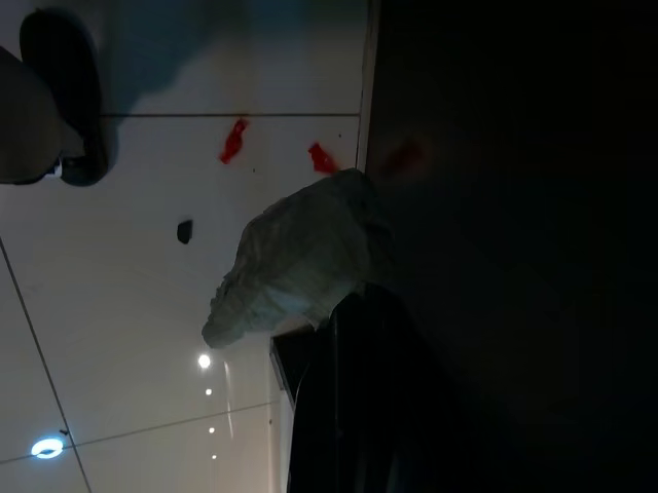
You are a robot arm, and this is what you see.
Input: Between pixel x=256, y=174 and pixel x=379, y=276, what's closest to the camera?
Output: Pixel x=379, y=276.
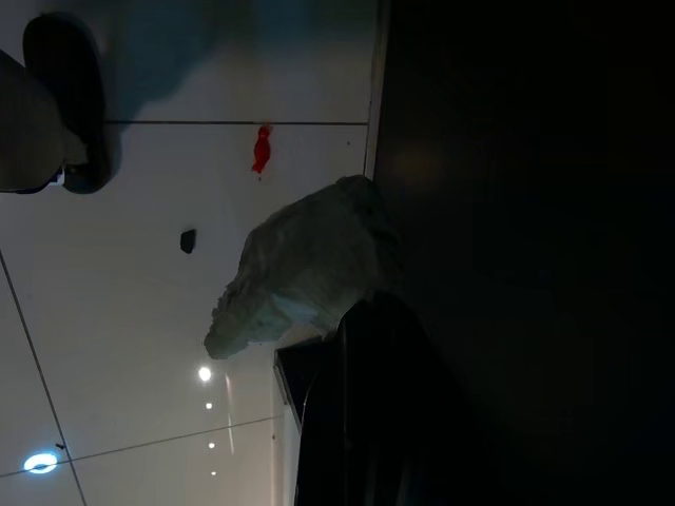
Input: Between pixel x=275, y=395 and pixel x=201, y=91, what's closest to the camera?
Output: Pixel x=201, y=91.
